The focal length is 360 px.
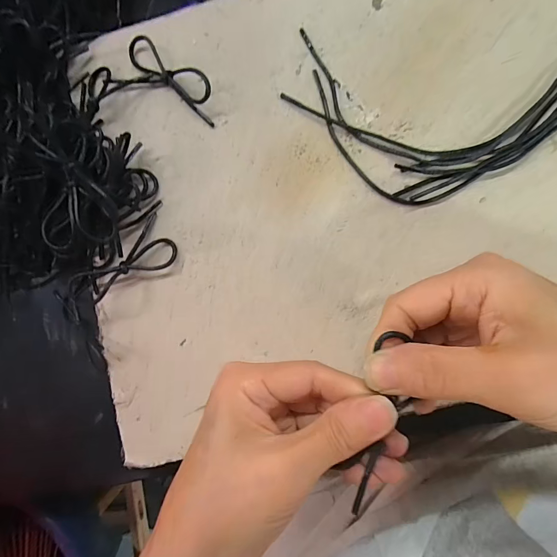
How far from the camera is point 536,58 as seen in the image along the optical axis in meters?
0.217

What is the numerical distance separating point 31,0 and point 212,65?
0.124 metres

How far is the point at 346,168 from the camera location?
230 millimetres

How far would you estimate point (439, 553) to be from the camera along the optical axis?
217 millimetres

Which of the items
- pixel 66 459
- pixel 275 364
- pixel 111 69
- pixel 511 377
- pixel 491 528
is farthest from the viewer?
pixel 66 459

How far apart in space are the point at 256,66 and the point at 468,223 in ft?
0.562

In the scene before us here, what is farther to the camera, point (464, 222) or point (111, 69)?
point (111, 69)

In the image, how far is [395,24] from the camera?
0.756 ft

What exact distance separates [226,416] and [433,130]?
8.14 inches

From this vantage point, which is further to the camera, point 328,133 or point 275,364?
point 328,133

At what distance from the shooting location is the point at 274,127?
0.776 feet

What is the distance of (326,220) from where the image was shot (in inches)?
9.06

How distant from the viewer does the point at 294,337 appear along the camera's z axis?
8.99 inches

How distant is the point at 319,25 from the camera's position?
23.6cm

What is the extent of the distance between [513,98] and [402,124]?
0.066 m

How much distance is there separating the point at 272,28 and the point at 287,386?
0.750ft

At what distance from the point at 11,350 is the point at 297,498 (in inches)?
10.27

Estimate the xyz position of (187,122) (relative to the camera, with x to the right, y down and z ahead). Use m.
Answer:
(-0.062, -0.106, 0.245)

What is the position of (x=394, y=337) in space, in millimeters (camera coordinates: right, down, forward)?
(52, 27, 161)

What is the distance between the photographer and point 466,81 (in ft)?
0.733

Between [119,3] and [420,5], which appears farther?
[119,3]

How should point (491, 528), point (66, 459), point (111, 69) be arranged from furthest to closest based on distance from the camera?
point (66, 459), point (111, 69), point (491, 528)

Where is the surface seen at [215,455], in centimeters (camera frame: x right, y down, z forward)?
(-2.6, 7.4, 15.1)
